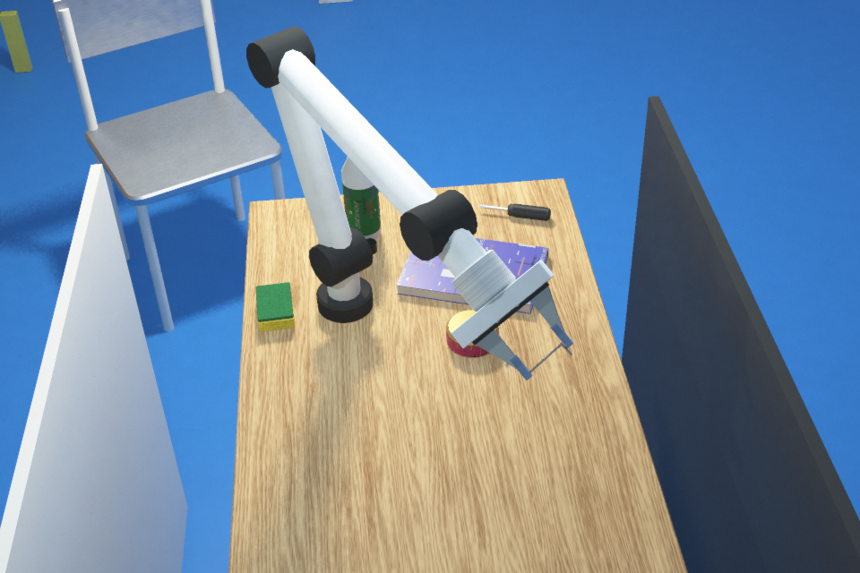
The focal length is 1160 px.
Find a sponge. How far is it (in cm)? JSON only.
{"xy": [274, 307], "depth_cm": 193.4}
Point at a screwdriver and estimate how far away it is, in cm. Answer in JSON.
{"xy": [524, 211], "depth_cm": 213.8}
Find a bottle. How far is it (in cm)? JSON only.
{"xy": [360, 200], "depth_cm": 205.2}
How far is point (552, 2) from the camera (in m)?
4.779
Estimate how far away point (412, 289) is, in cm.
198.2
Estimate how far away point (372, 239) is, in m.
2.083
